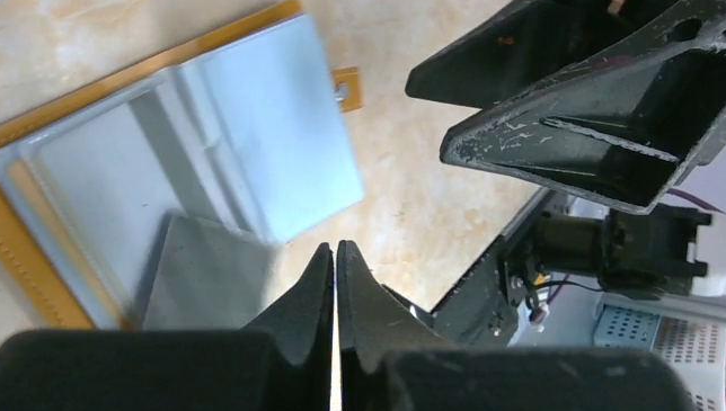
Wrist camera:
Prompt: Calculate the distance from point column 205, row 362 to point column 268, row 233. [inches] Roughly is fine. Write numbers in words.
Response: eight inches

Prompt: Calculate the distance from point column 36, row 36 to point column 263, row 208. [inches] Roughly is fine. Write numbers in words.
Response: four inches

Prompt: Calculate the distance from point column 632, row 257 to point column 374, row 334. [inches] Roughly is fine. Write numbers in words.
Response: eighteen inches

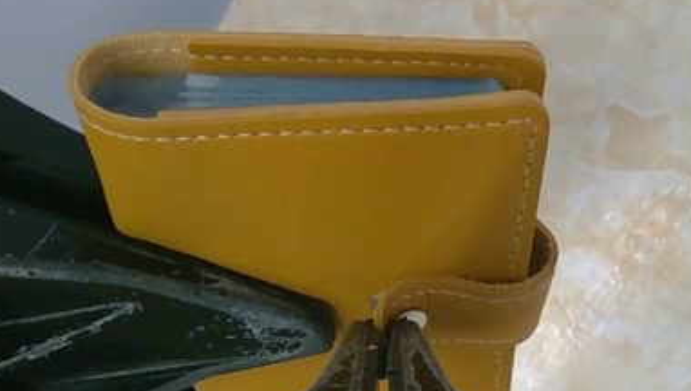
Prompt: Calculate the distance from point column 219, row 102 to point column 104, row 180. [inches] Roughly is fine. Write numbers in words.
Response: one inch

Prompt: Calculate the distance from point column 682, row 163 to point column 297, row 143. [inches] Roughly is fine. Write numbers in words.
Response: ten inches

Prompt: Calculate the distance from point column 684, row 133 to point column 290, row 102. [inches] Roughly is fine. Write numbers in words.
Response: ten inches

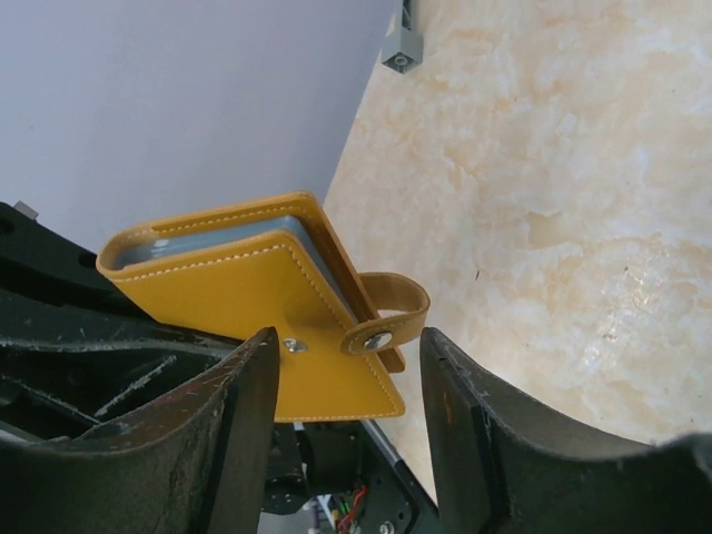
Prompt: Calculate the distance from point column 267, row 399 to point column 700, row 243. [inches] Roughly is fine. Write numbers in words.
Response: eleven inches

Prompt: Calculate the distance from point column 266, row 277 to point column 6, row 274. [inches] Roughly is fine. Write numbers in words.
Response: five inches

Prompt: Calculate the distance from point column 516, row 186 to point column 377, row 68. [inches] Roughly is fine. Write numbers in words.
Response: eleven inches

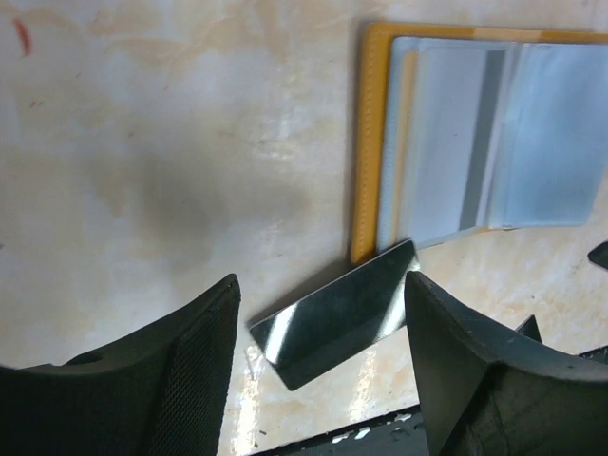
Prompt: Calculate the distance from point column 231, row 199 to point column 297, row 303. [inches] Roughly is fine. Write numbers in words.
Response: two inches

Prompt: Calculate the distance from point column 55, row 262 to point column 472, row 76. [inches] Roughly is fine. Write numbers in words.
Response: seven inches

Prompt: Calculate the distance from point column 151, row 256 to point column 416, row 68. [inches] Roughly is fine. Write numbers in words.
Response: five inches

